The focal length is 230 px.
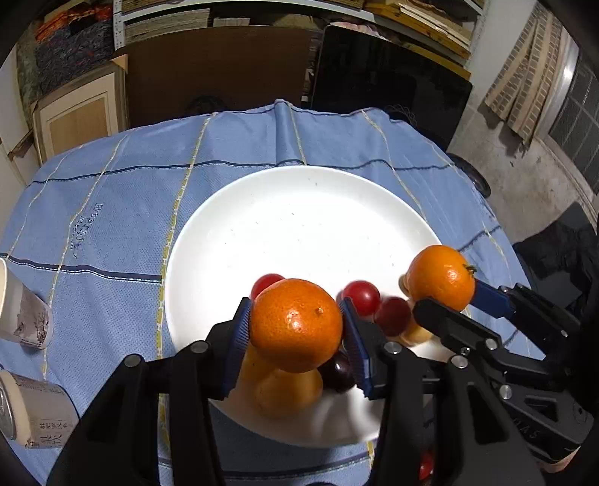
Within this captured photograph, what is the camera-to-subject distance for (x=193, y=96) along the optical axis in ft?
2.688

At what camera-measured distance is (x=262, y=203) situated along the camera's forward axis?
0.228m

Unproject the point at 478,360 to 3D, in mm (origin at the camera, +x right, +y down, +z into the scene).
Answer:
(84, 54, 73)

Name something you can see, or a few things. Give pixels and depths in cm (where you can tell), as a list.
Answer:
- orange (295,326): 9.3 cm
- paper cup (20,314)
- can (31,412)
- white plate (299,224): 23.4 cm

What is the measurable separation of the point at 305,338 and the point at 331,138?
334 mm

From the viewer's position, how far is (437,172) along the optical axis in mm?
357

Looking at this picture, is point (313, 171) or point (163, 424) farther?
point (313, 171)

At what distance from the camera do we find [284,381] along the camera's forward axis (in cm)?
11.4

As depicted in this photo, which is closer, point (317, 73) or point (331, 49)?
point (331, 49)

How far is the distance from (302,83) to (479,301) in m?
1.131

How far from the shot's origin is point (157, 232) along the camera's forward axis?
208 mm

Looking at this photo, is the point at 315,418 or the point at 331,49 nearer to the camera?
the point at 315,418

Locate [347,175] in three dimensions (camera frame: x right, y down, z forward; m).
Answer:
(0.054, -0.075, 0.249)

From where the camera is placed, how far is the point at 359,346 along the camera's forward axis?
0.081m

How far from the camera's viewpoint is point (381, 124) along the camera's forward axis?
0.381 m

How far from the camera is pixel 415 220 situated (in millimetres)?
231

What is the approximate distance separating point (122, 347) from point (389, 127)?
531mm

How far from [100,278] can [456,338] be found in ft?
0.925
